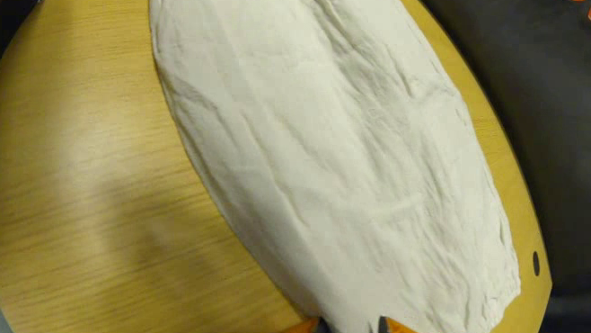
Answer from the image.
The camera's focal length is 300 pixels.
1. What's the distance between the point at (483, 114) and the point at (214, 179)? (in meters) Format: JSON
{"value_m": 0.514}
2. What's the camera's distance to the point at (214, 179)? (in meters) Format: JSON
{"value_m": 0.142}
3. Let me know the depth of the point at (494, 82). (in meters) Format: JSON
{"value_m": 0.520}
4. what depth is the point at (438, 10) at
(in meters) Format: JSON
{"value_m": 0.583}
5. Give me the difference in range between the point at (483, 114) and the point at (243, 198), the first being farther. (in meters) Format: JSON
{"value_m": 0.312}
6. At what distance from the camera does the point at (545, 80) appear? (in meters) Format: JSON
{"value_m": 0.412}
